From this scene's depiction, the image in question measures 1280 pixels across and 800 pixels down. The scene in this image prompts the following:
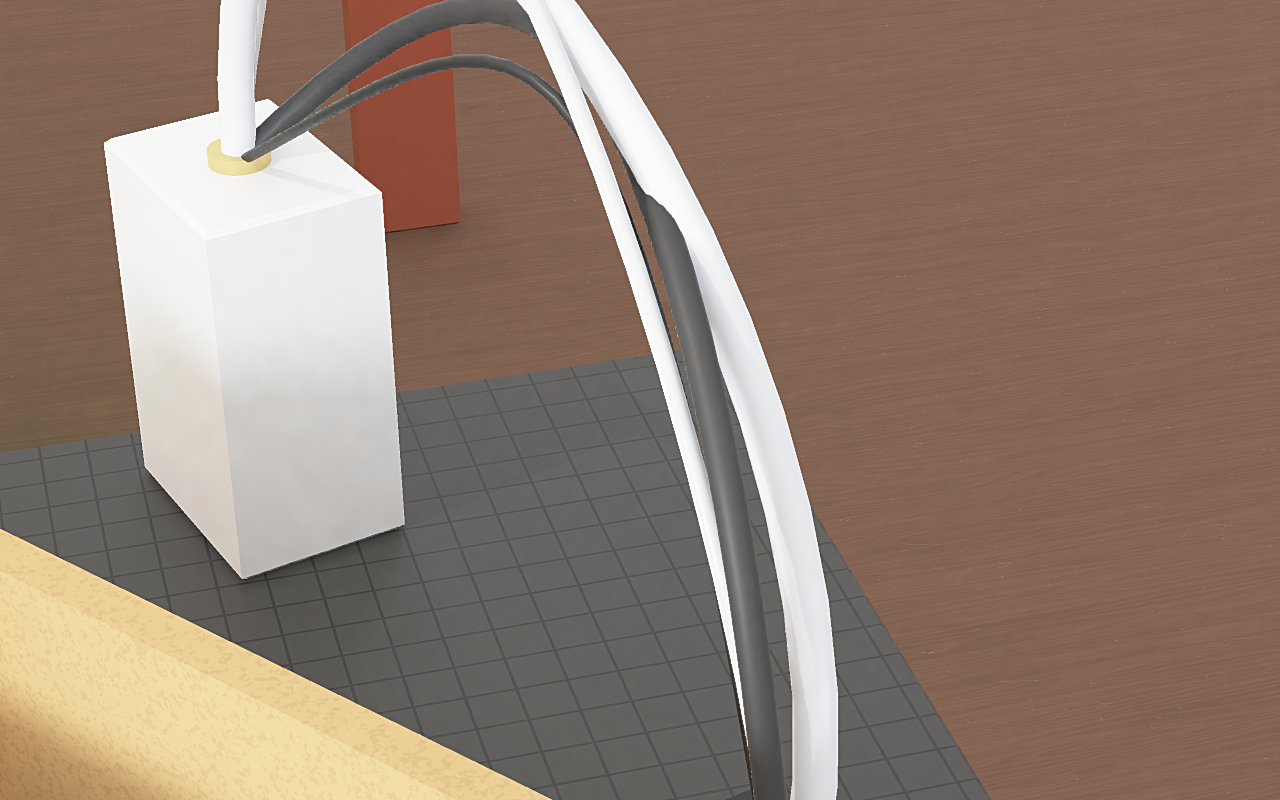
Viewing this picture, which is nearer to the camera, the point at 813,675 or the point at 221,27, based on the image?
the point at 813,675

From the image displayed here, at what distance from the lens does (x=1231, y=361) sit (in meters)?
2.64

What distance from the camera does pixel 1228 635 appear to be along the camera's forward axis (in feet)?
7.38

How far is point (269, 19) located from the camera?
3396 millimetres

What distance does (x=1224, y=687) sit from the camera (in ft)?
7.18

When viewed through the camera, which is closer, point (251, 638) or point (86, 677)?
point (86, 677)

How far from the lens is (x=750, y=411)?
0.66m

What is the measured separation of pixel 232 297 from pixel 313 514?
0.299 feet

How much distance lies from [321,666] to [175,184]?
16.0 cm

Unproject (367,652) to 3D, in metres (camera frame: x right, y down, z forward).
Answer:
(-0.087, 0.081, 0.868)

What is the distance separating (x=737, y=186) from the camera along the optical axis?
2977 millimetres

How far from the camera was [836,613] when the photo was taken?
34.75 inches

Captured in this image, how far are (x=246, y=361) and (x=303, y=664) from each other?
9.8 centimetres

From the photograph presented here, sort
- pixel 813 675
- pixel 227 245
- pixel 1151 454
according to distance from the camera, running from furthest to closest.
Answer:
pixel 1151 454
pixel 227 245
pixel 813 675

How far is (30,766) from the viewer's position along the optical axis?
2.398 ft

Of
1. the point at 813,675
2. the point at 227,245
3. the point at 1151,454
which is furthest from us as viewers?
the point at 1151,454

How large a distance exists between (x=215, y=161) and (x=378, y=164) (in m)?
1.99

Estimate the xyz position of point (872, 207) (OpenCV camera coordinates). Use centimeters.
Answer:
(25.1, -20.8, 292.9)

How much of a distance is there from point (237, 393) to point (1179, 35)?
2610 millimetres

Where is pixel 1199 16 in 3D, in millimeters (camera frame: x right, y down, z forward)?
(694, -476, 3365)

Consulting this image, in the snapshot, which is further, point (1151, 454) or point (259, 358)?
point (1151, 454)

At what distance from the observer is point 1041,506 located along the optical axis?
2420mm

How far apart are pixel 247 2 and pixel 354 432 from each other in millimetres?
151
